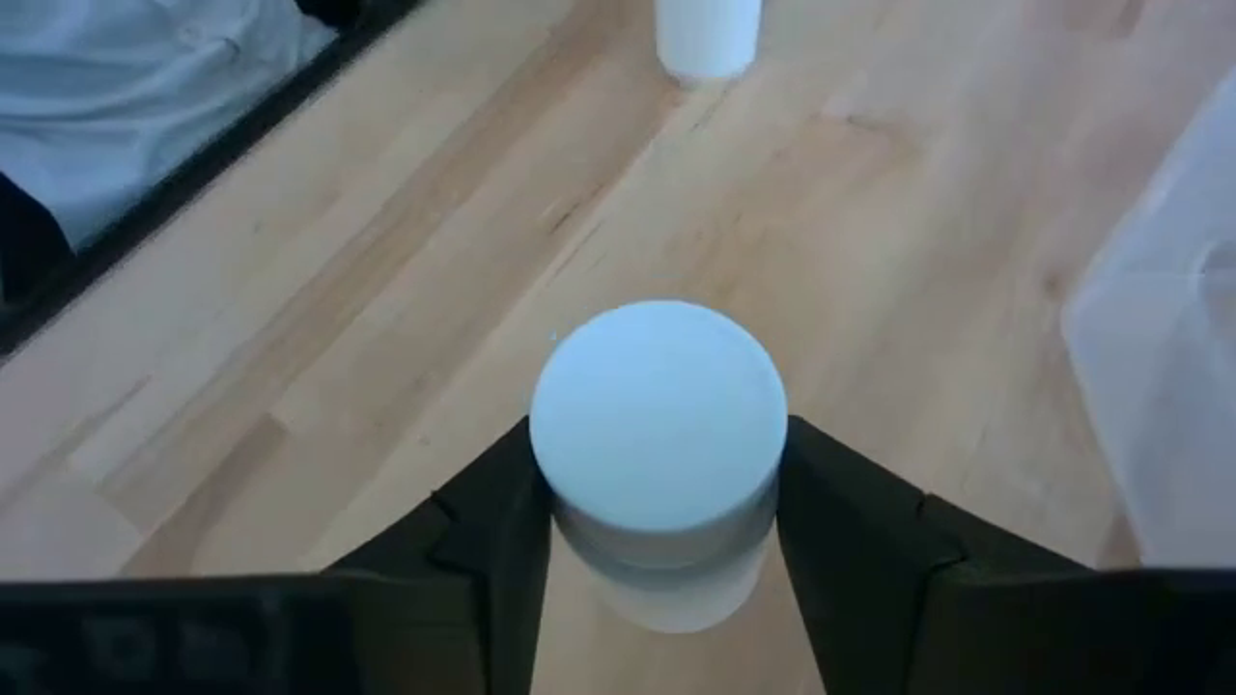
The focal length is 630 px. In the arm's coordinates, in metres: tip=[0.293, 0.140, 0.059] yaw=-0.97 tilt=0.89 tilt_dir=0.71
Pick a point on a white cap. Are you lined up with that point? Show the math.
White cap: at (661, 443)
Where the gripper would land if it went straight down: (676, 453)
Gap right in the image: about -0.002 m
Gap up in the image: about -0.007 m
Image right, in the arm's axes = (cos(yaw), sin(yaw)) = (cos(-0.97), sin(-0.97)) = (0.565, -0.825)
Image up, in the arm's axes = (-sin(yaw), cos(yaw)) = (0.825, 0.565)
Move = gap right * image right + gap up * image up = -0.002 * (0.565, -0.825) + (-0.007) * (0.825, 0.565) = (-0.007, -0.002) m
Target = tip + move = (0.293, 0.140) + (-0.007, -0.002) = (0.286, 0.138) m
Length of the move = sqrt((-0.007)^2 + (-0.002)^2) = 0.007 m
Lined up (within 0.02 m)? 0.007 < 0.02, so yes
